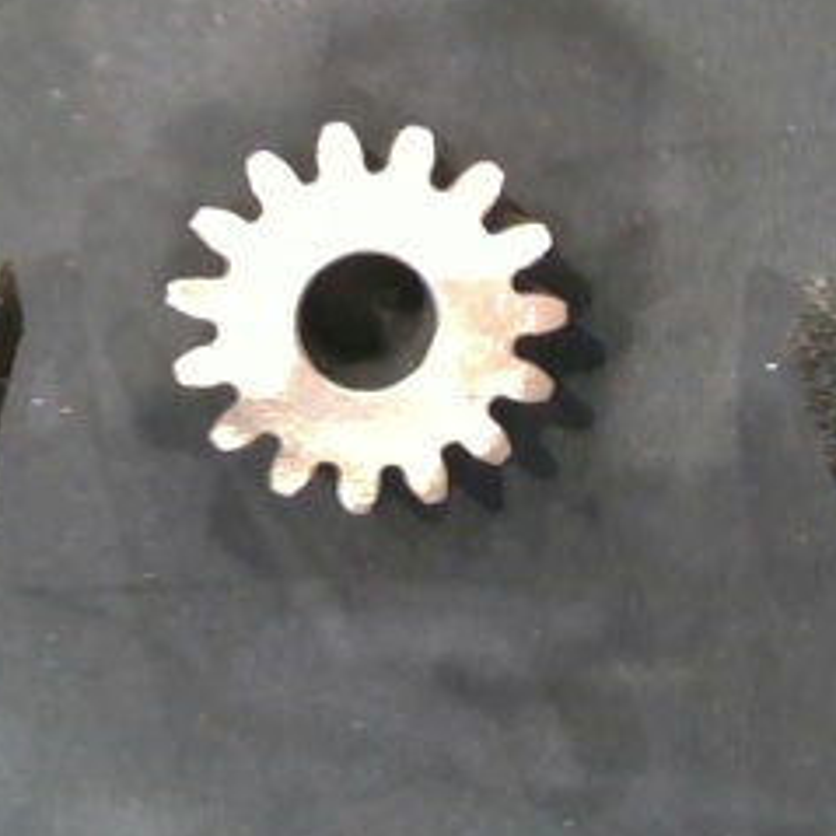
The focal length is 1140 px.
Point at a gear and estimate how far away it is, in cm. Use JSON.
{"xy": [369, 316], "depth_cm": 13.9}
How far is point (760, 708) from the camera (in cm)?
15.7
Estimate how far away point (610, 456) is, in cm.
15.1
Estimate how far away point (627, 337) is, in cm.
14.9
